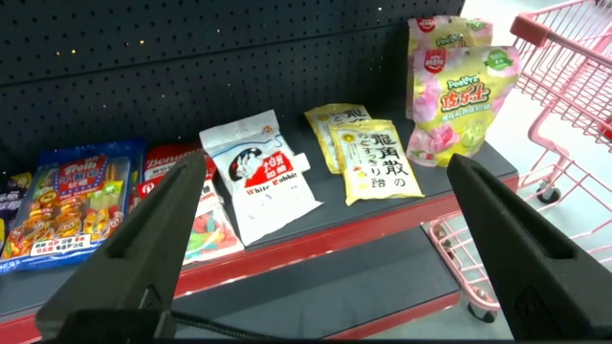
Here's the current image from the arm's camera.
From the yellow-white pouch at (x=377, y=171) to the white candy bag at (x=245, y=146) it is 23.2 centimeters.
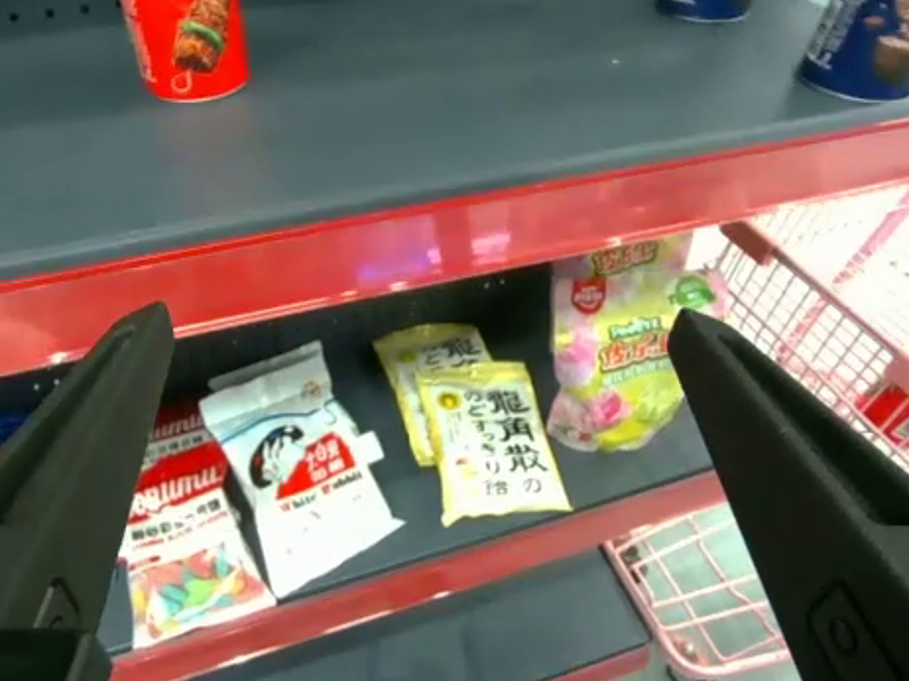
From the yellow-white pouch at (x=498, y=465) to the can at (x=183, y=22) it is 49.1 centimeters.
